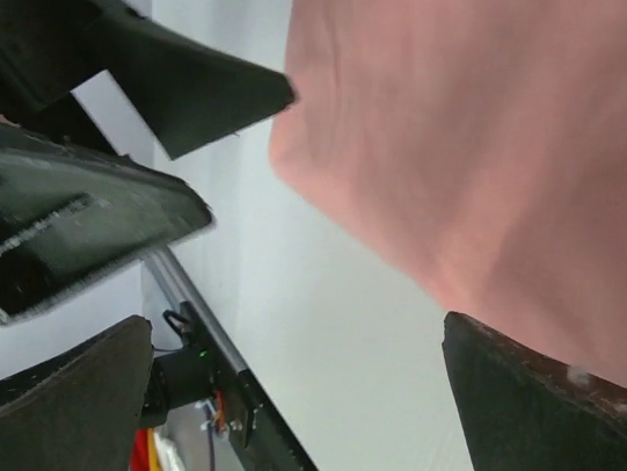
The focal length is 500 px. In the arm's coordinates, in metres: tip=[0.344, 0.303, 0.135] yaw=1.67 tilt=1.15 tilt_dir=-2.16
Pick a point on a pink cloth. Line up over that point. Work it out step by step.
Pink cloth: pixel (532, 132)
Going straight down, the gripper lands at: (541, 266)
Gap right in the picture ≈ -0.010 m
Gap up in the picture ≈ 0.053 m
Picture right, in the arm's axes = (cos(yaw), sin(yaw)) = (cos(1.67), sin(1.67)) = (-0.099, 0.995)
Picture up, in the arm's axes = (-sin(yaw), cos(yaw)) = (-0.995, -0.099)
Move = gap right * picture right + gap up * picture up = -0.010 * (-0.099, 0.995) + 0.053 * (-0.995, -0.099) = (-0.052, -0.015) m
Goal = tip + move = (0.344, 0.303) + (-0.052, -0.015) = (0.292, 0.288) m
Distance to move = sqrt((-0.052)^2 + (-0.015)^2) = 0.054 m
Lined up before the move (within 0.02 m)? 0.054 >= 0.02, so no
